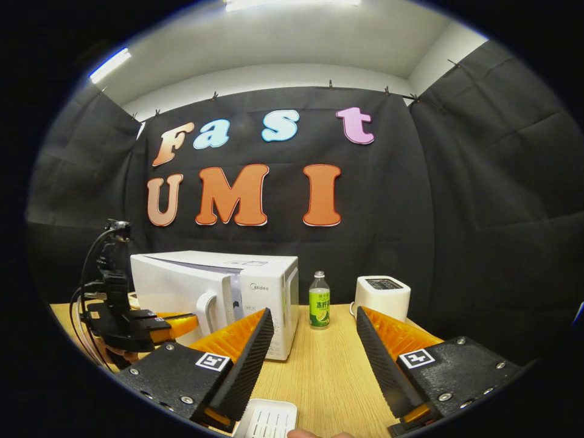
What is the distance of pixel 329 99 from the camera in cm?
84.6

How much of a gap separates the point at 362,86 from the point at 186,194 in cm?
123.8

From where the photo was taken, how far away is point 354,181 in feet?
2.541

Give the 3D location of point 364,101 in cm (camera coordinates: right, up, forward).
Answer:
(37.3, 74.0, 82.8)

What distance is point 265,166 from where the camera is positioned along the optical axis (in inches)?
32.42

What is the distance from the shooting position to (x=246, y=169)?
2.727 ft

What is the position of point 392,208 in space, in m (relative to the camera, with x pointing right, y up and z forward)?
(0.423, 0.054, 0.742)

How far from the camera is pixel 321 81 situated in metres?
0.907

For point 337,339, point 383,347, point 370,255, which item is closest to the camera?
point 383,347

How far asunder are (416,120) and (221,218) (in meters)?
1.181

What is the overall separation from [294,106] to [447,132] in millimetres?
780

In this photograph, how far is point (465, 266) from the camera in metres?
0.499

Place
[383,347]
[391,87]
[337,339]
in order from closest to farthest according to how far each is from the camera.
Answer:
1. [383,347]
2. [337,339]
3. [391,87]

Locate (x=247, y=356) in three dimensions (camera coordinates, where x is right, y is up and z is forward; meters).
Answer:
(-0.027, -0.086, 0.080)

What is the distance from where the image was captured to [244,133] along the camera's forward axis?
2.821 feet

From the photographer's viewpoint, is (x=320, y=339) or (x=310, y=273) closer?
(x=320, y=339)

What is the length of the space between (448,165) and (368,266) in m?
0.632

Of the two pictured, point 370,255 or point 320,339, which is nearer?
point 320,339

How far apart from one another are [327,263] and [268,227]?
11.51 inches

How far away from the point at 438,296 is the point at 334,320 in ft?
1.653

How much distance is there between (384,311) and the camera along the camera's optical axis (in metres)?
0.367

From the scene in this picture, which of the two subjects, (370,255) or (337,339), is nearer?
(337,339)

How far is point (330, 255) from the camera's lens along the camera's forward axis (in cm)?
75.3
